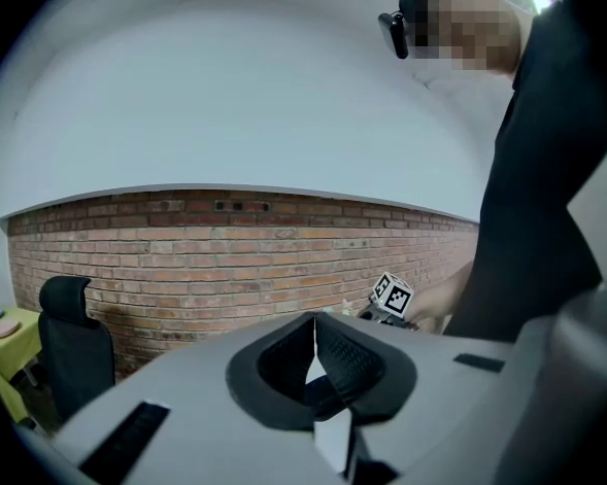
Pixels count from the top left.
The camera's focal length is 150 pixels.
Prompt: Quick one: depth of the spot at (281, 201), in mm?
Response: 688 millimeters

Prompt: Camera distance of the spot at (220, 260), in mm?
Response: 618 millimeters

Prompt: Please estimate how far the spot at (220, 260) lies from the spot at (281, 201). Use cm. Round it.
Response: 37 centimeters

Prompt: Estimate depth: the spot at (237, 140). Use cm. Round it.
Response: 48 centimeters

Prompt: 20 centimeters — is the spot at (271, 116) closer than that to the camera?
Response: No

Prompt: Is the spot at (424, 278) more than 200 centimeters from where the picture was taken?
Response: No

